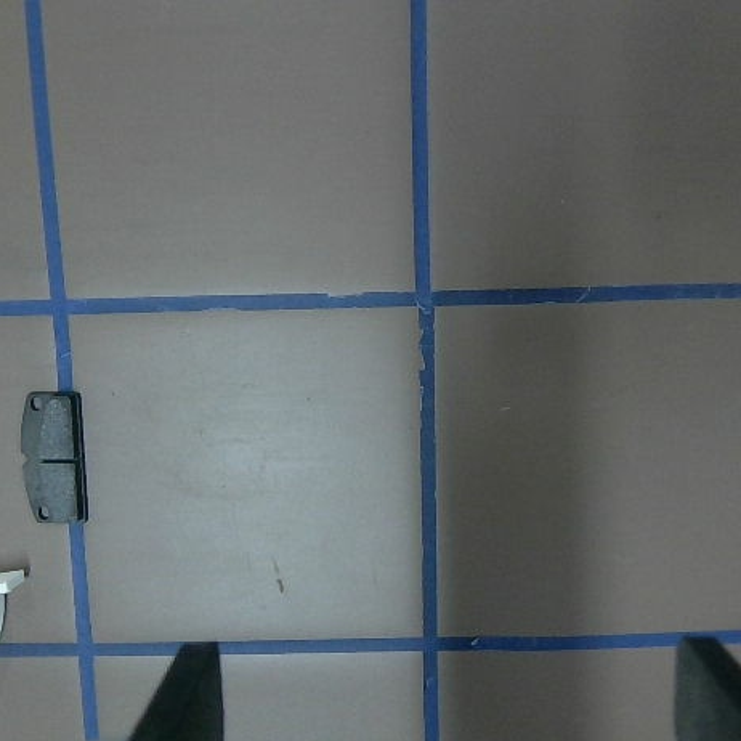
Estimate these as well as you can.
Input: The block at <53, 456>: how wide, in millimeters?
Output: 40 millimeters
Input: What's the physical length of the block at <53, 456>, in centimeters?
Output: 8.9 centimeters
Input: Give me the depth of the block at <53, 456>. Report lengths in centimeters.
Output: 49.5 centimeters
